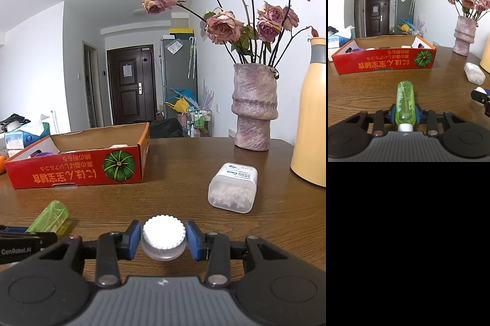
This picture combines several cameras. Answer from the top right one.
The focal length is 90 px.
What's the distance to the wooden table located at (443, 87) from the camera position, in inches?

I'd estimate 9.5 in.

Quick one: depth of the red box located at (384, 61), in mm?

It's roughly 264 mm from the lens.

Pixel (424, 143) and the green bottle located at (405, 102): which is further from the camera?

The green bottle located at (405, 102) lies farther out.

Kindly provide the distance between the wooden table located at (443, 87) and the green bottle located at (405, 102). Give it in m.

Best guess: 0.146 m.

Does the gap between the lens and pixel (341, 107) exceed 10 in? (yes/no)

No

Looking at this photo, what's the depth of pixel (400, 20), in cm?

242.9 cm, roughly.

